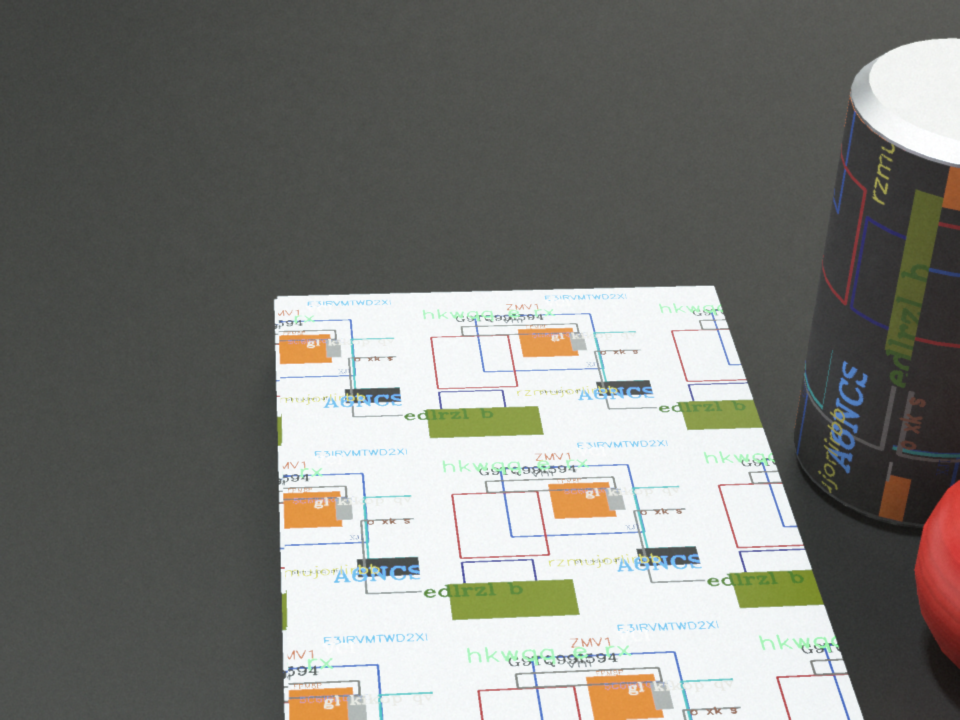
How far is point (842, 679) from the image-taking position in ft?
1.557

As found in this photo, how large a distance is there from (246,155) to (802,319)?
0.683ft

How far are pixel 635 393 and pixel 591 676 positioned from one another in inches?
4.52

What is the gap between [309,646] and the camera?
1.565 feet

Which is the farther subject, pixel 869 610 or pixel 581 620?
pixel 869 610

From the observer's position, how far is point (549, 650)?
47.9 centimetres

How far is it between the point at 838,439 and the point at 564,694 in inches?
4.87

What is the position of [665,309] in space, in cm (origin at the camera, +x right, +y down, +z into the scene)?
(5.6, -1.5, 59.9)

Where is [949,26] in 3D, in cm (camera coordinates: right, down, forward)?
(19.2, -13.7, 80.7)

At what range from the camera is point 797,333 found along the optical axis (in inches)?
24.63

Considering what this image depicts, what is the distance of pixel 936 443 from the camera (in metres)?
0.528

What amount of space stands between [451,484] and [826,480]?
108 millimetres

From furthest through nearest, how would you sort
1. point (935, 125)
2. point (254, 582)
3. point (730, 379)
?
point (730, 379)
point (254, 582)
point (935, 125)

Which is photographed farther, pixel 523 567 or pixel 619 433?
pixel 619 433

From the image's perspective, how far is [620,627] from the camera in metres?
0.486

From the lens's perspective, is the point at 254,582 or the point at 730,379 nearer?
the point at 254,582

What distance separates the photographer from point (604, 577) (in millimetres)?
501

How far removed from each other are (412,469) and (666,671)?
9.7 centimetres

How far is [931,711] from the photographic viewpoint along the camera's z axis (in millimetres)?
494

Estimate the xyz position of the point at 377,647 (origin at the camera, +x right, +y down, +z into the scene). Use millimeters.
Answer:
(-25, 70, 478)

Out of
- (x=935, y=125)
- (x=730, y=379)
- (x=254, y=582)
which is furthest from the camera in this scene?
(x=730, y=379)

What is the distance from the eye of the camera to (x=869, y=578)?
0.533 meters

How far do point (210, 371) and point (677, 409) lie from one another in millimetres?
143
